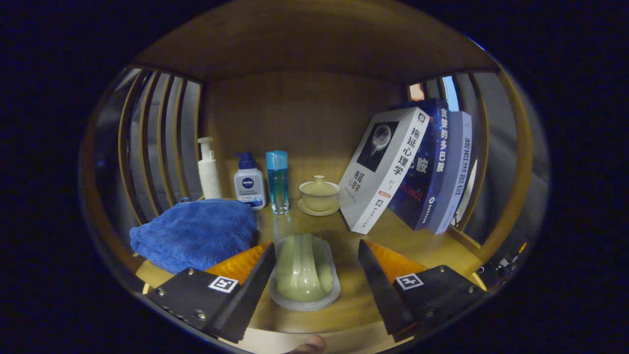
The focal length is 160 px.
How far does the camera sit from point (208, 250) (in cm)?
11.5

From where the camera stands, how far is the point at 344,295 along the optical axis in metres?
0.127

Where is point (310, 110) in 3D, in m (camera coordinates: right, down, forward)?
(-0.015, -0.188, 0.327)

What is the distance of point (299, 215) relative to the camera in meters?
0.299

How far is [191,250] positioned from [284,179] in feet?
0.658

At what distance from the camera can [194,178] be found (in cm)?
29.8

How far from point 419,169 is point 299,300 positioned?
28.0cm

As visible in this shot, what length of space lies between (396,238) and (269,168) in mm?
251

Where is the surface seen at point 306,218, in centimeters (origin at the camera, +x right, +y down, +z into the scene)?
(-2.0, 7.3, 28.8)

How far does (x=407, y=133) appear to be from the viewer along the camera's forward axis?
197mm

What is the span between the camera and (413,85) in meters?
0.298

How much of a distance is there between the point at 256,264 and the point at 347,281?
0.357ft

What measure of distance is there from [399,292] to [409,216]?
0.239 metres

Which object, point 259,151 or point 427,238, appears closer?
point 427,238

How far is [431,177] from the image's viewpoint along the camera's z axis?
0.709 feet

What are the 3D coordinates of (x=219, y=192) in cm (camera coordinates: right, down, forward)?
(-21.0, 2.2, 30.2)

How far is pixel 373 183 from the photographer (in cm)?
24.2

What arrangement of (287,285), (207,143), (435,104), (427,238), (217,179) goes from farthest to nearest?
(217,179)
(207,143)
(427,238)
(435,104)
(287,285)

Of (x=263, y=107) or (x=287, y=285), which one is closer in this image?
(x=287, y=285)

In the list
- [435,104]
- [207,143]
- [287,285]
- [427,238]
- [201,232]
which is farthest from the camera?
[207,143]

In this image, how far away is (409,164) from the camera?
212 mm

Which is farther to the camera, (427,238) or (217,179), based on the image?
(217,179)

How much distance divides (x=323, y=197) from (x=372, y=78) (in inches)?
14.30
